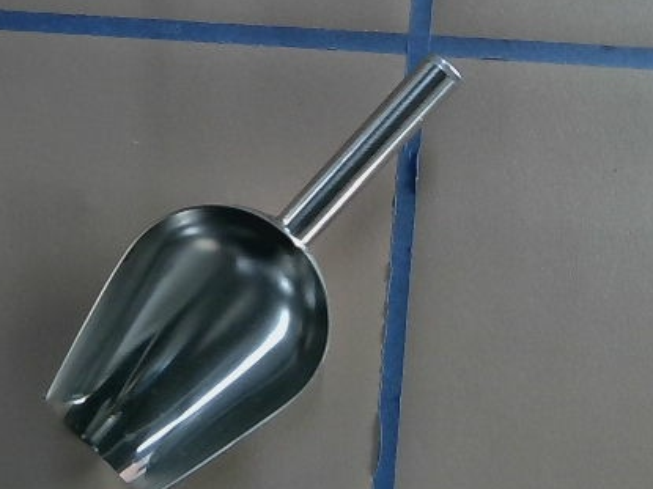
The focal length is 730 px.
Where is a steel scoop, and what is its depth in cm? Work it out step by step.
Location: (203, 341)
Edge pixels: (88, 446), (458, 76)
Apparent size = √((458 − 88)² + (446 − 76)²) = 523 px
Physical size ≈ 23.7 cm
Distance from the camera = focal length × physical size ÷ apparent size = 730 × 23.7 ÷ 523 = 33.1 cm
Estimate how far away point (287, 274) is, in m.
0.321
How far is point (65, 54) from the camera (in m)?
0.365
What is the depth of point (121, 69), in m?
0.363
